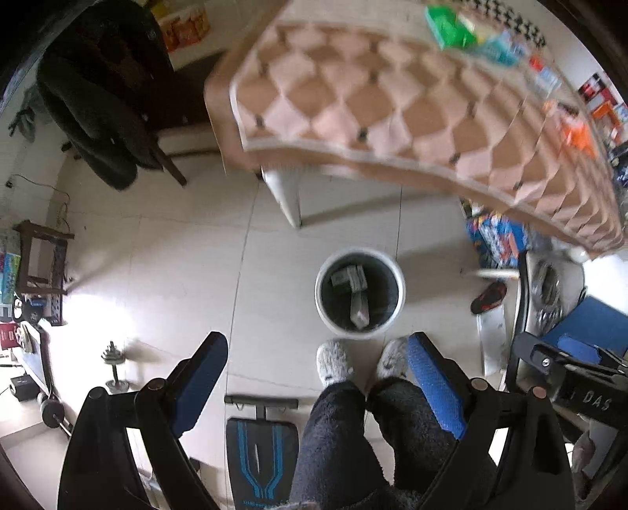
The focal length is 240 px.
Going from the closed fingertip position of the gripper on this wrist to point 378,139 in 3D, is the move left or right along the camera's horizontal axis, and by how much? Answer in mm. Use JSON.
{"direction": "right", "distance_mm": 72}

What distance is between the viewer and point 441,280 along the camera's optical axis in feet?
2.872

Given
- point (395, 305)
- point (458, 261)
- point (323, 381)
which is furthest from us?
point (458, 261)

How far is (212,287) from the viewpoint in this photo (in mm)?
857

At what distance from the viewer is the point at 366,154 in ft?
0.893

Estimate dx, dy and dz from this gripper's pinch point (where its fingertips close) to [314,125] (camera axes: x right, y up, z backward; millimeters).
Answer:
(-2, 193, -106)

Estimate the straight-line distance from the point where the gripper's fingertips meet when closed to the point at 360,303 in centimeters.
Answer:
55.8

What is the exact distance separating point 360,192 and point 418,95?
73.9cm

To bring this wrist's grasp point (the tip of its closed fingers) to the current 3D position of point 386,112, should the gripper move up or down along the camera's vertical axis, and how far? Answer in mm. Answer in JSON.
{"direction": "up", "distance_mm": 192}

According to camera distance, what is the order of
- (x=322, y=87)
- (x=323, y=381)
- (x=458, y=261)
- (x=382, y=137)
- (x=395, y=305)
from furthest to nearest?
(x=458, y=261) > (x=323, y=381) > (x=395, y=305) > (x=382, y=137) > (x=322, y=87)

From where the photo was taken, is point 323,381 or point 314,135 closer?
point 314,135

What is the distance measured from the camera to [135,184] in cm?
90.6

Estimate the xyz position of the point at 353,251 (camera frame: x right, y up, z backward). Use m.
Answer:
(0.100, 0.041, -0.626)

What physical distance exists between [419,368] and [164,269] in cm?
102.1

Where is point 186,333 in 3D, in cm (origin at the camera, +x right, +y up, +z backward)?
(-51.5, -26.4, -83.4)

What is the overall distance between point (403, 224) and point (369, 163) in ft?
2.196

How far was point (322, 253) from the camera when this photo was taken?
879 mm

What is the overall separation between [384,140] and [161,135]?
682 millimetres

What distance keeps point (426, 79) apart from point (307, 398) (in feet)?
3.152

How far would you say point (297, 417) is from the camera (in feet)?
2.643

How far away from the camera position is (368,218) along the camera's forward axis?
89.7cm

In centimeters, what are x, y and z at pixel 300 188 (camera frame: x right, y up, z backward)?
(-6.0, 30.6, -90.7)

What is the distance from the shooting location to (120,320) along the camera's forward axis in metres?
0.828

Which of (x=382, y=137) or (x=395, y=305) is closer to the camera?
(x=382, y=137)

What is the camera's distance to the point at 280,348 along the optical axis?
837mm

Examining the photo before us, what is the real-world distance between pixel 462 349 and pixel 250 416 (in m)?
0.914
